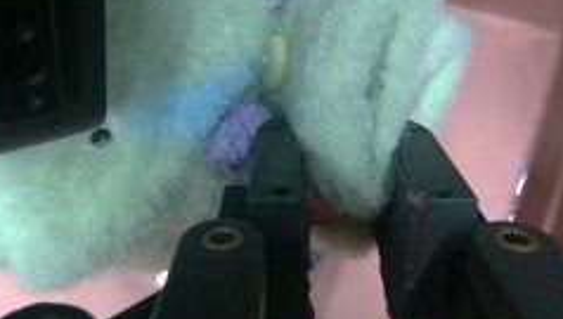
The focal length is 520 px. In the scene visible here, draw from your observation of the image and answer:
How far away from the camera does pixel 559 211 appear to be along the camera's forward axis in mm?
142

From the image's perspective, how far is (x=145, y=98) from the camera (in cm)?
9.8

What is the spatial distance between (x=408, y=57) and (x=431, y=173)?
21 millimetres

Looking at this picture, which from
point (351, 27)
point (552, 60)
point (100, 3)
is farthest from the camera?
point (552, 60)

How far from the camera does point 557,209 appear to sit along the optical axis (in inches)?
5.59

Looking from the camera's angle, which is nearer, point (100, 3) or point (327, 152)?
point (100, 3)

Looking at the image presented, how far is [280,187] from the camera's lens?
3.13 inches

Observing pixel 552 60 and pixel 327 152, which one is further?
pixel 552 60

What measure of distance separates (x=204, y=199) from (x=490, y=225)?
0.051 metres

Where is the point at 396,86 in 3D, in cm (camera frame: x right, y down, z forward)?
(2.0, -1.3, 8.8)

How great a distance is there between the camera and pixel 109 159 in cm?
9.8

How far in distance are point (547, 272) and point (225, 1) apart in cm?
7.1

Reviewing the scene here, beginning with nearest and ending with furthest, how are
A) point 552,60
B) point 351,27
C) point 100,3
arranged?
1. point 100,3
2. point 351,27
3. point 552,60

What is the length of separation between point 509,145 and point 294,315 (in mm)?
96

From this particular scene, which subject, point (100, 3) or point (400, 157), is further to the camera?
point (400, 157)

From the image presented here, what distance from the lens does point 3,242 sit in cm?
9.5

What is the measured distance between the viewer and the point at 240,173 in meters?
0.098

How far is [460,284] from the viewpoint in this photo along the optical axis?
0.077 meters

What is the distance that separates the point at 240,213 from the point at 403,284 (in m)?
0.028

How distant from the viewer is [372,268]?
151mm

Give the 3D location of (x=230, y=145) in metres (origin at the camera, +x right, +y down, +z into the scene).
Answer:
(-0.010, -0.003, 0.098)

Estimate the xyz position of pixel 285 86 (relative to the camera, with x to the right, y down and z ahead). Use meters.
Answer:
(0.001, -0.014, 0.099)

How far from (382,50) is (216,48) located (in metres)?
0.031
